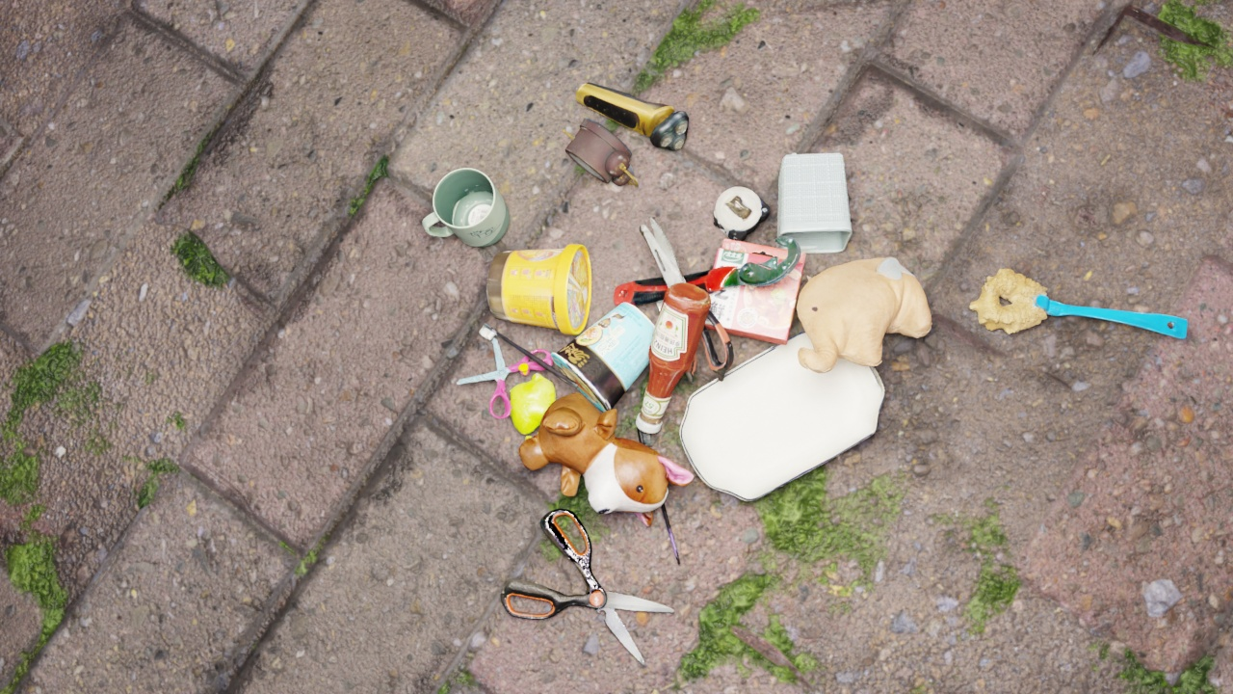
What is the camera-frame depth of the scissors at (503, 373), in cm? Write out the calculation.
Opposite edges: (545, 350), (493, 417)
Physical size across the view ≈ 11.3 cm
Size in the image = √((545 - 493)² + (417 - 350)²) = 85 px
Focal length ≈ 880 px
Depth = focal length · physical size / size in the image = 880 · 11.3 / 85 = 117.0 cm
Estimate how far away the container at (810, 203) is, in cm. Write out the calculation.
Opposite edges: (814, 153), (814, 253)
Physical size across the view ≈ 13.1 cm
Size in the image = 253 - 153 = 100 px
Depth = focal length · physical size / size in the image = 880 · 13.1 / 100 = 115.3 cm
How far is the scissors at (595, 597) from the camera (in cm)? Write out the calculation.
Opposite edges: (504, 587), (644, 662)
Physical size across the view ≈ 20.7 cm
Size in the image = √((644 - 504)² + (662 - 587)²) = 159 px
Depth = focal length · physical size / size in the image = 880 · 20.7 / 159 = 114.6 cm
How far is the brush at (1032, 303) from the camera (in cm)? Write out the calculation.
Opposite edges: (985, 281), (1186, 338)
Physical size across the view ≈ 26.4 cm
Size in the image = √((1186 - 985)² + (338 - 281)²) = 209 px
Depth = focal length · physical size / size in the image = 880 · 26.4 / 209 = 111.2 cm
